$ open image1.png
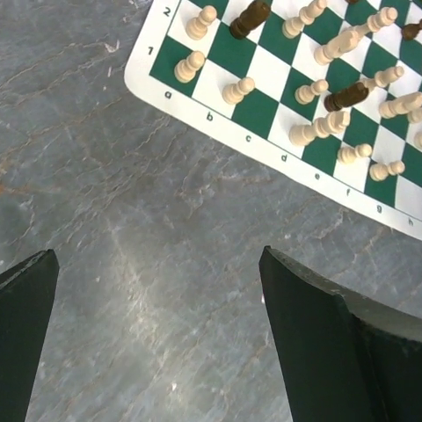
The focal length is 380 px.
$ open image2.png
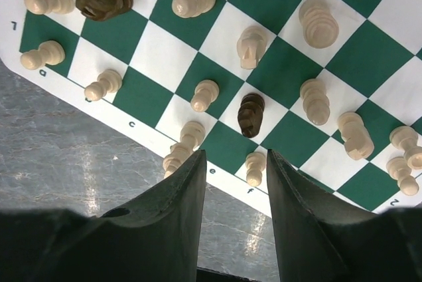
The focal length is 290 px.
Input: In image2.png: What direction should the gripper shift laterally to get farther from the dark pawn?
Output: right
